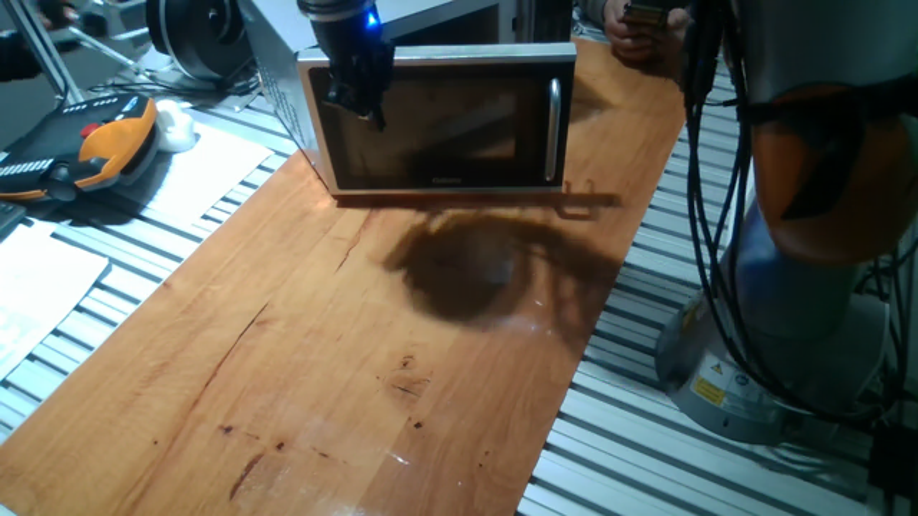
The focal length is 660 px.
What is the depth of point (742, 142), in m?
0.533
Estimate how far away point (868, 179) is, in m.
0.469
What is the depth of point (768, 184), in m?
0.511
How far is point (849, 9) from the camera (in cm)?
43.7
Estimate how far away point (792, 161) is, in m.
0.490
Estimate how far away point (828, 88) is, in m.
0.461
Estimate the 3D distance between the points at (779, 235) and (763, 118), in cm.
9.4
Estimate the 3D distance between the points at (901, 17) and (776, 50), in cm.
7.5
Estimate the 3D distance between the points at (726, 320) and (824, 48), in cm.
32.1
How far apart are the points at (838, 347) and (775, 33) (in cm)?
35.7
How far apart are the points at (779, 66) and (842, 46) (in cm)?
4.1
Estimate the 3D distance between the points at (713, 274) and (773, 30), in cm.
30.6
